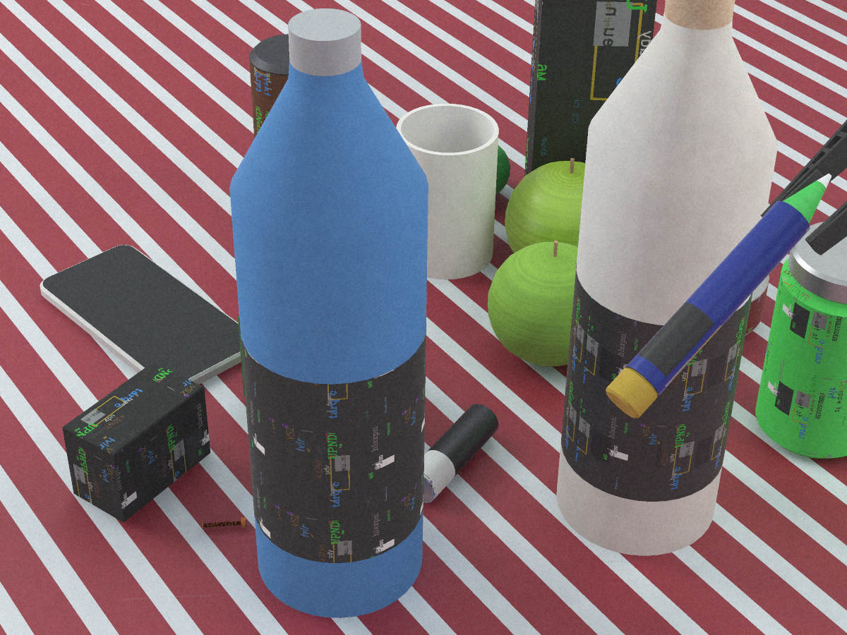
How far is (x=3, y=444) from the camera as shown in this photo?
2.909 feet

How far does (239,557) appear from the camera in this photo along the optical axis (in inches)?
32.19

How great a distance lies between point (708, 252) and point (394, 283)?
14.8 centimetres

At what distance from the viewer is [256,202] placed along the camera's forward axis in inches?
25.71

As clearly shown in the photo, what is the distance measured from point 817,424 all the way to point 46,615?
0.432 meters

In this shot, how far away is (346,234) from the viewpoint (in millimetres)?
645

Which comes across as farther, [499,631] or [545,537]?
[545,537]

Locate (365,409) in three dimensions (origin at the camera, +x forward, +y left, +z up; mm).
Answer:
(704, 26, -42)

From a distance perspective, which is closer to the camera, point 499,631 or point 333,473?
point 333,473

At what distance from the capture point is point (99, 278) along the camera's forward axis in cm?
100.5

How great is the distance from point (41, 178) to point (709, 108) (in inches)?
23.57

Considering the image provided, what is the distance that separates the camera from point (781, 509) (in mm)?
851

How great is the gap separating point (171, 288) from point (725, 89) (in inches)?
17.47

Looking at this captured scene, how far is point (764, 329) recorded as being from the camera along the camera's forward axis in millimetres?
983

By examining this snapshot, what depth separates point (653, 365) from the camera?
58.5 centimetres

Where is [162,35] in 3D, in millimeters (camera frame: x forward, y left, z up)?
(1303, 222, 240)

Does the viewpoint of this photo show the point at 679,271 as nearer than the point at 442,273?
Yes
